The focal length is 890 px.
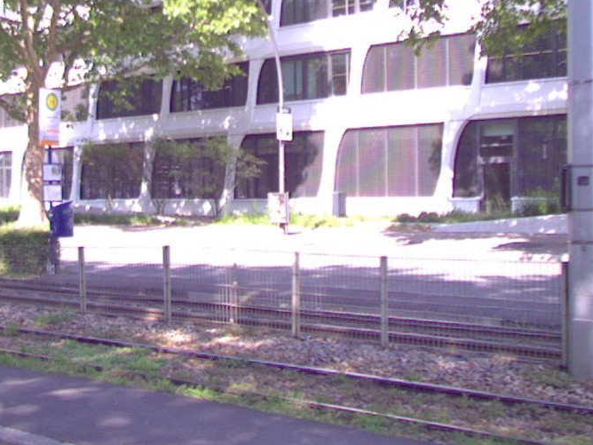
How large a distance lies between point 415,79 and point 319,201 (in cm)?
693

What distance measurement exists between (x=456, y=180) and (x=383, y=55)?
6.22 m

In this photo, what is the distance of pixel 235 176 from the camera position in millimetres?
38563

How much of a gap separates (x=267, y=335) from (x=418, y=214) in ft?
83.3

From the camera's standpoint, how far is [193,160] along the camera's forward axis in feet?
135

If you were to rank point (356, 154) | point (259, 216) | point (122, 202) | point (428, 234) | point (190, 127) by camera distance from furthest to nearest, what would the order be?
point (122, 202) > point (190, 127) > point (356, 154) > point (259, 216) > point (428, 234)

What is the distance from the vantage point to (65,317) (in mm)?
10650

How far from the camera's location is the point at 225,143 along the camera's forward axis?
38414 mm

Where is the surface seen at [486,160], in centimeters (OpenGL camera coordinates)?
(750, 245, -3646)

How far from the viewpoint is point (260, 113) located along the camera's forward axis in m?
42.6

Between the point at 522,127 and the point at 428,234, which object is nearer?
the point at 428,234

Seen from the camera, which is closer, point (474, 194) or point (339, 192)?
point (474, 194)

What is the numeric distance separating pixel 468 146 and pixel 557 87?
165 inches

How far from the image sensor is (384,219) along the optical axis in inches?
1317

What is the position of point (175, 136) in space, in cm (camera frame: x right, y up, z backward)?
(-635, 438, -4571)

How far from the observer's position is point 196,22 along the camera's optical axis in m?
29.9

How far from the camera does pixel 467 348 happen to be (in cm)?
925

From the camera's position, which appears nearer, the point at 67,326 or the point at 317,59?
the point at 67,326

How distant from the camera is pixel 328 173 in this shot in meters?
40.5

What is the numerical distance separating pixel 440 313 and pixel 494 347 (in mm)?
2209

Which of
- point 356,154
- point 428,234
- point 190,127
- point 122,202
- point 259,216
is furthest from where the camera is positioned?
point 122,202

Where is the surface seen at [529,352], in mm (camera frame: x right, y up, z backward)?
(2220, -1212, -8865)

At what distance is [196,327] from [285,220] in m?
18.0
